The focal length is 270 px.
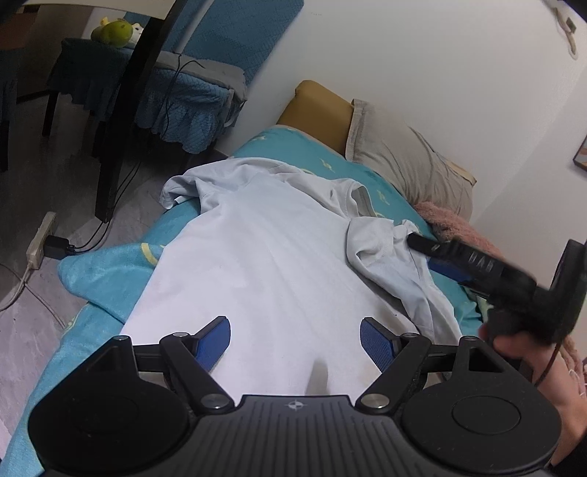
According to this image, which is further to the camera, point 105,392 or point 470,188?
point 470,188

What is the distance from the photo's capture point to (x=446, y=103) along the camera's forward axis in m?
0.94

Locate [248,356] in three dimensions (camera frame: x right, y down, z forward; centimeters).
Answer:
(-3.2, 6.8, 17.5)

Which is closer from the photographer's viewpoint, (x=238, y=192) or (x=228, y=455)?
(x=228, y=455)

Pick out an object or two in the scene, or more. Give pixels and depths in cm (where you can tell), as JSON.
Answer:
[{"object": "grey pillow", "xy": [407, 165], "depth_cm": 90.3}, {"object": "white T-shirt", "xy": [264, 264], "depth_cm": 25.0}, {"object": "pink blanket", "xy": [451, 224], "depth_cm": 85.3}, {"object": "power strip", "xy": [40, 239]}, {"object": "blue-covered chair", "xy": [191, 91], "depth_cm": 65.6}, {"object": "dark table leg", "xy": [124, 121], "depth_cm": 48.8}]

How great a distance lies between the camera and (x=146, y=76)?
440 mm

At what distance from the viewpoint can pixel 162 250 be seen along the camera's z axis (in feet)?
0.69

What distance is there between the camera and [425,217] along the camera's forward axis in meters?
0.93

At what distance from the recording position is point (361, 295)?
306 millimetres

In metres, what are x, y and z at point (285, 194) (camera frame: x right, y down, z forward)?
(-0.014, -0.087, 0.381)

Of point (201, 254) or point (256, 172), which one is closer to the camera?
point (201, 254)

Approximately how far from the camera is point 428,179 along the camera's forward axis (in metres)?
0.94

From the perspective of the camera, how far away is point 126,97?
447mm

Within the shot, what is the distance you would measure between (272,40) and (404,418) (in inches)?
48.46

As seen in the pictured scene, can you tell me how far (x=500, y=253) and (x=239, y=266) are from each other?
0.91 metres

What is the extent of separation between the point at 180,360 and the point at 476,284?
0.21 meters

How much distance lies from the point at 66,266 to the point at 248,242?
0.19 meters

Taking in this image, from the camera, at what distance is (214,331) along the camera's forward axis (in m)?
0.12
